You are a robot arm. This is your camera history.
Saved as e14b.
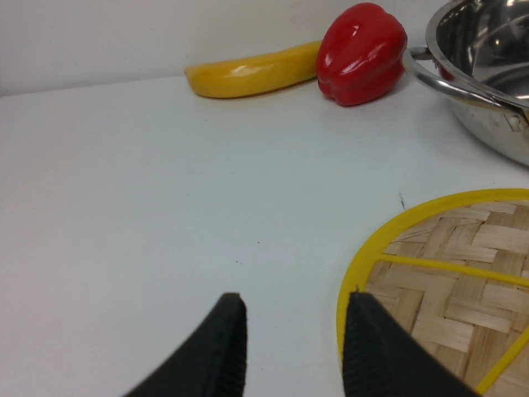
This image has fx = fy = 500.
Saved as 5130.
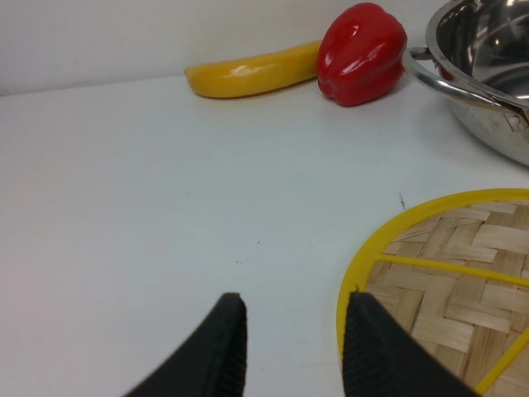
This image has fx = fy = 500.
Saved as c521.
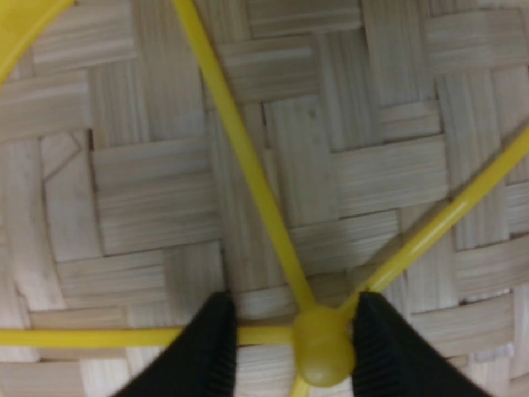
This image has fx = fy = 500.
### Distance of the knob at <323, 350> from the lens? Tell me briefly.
Maybe 10.8cm.

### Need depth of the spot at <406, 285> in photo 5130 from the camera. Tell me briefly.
Approximately 28.4cm.

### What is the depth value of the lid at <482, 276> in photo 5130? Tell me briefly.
It's 28.1cm away.

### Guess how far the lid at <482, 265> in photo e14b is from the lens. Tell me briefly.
Around 28.9cm.

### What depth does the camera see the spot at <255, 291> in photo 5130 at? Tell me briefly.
About 31.2cm from the camera.

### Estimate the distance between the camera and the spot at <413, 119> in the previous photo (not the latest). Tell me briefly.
About 44.9cm.

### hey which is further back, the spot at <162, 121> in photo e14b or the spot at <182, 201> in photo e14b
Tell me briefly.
Looks like the spot at <162, 121> in photo e14b.

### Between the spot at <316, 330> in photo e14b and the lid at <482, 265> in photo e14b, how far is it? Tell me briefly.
That's roughly 10.5cm.

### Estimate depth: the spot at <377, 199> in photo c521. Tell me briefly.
I'd say 11.6cm.

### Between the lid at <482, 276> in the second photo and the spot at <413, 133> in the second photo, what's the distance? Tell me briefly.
18.1cm or so.

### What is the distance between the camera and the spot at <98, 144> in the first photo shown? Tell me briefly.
47.0cm, roughly.

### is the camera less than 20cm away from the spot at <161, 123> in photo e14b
No.

